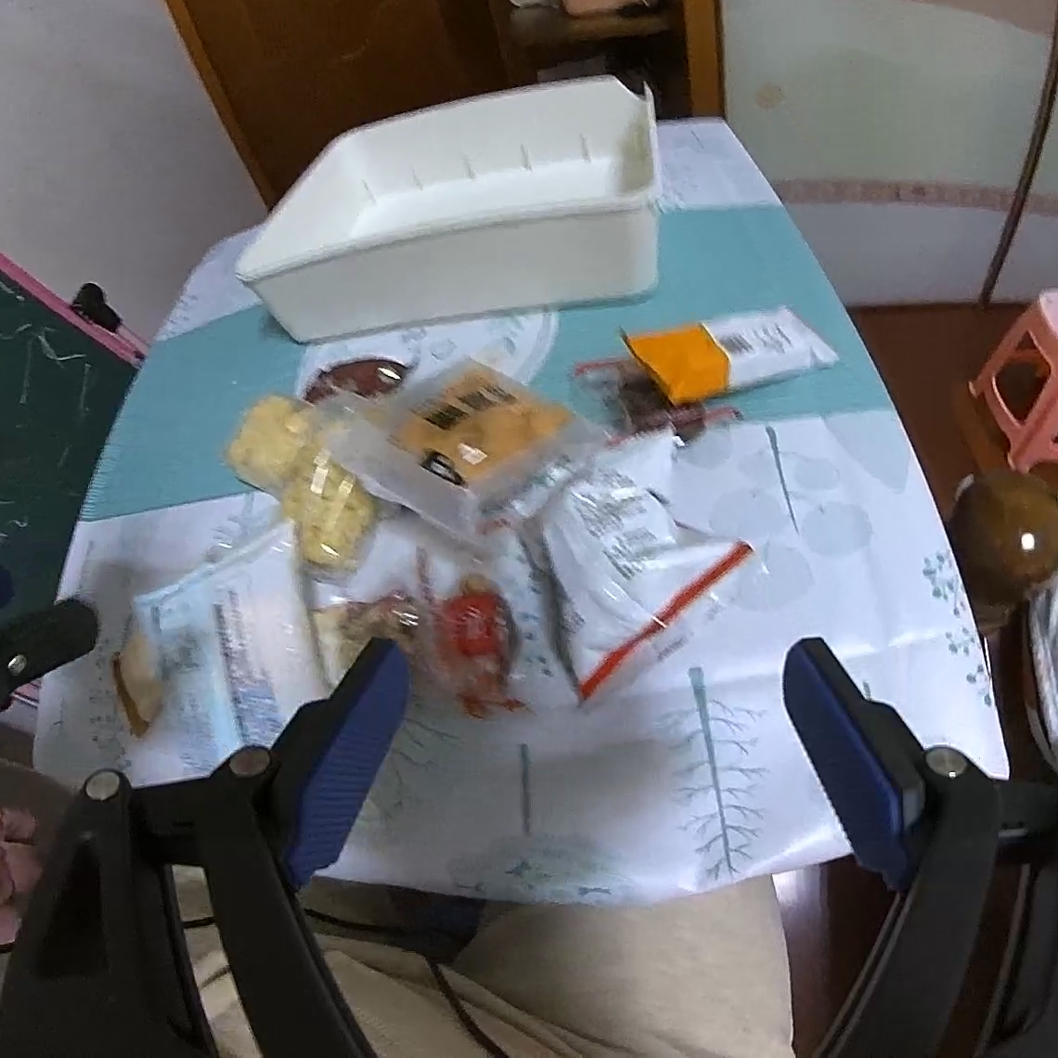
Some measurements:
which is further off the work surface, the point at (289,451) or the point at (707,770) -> point at (289,451)
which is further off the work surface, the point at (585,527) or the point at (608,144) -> point at (585,527)
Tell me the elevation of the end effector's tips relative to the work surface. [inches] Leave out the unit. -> 5
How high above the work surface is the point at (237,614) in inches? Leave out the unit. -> 2
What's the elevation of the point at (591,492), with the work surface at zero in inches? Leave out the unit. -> 2
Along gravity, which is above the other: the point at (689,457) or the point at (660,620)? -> point at (660,620)
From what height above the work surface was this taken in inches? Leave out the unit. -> 10
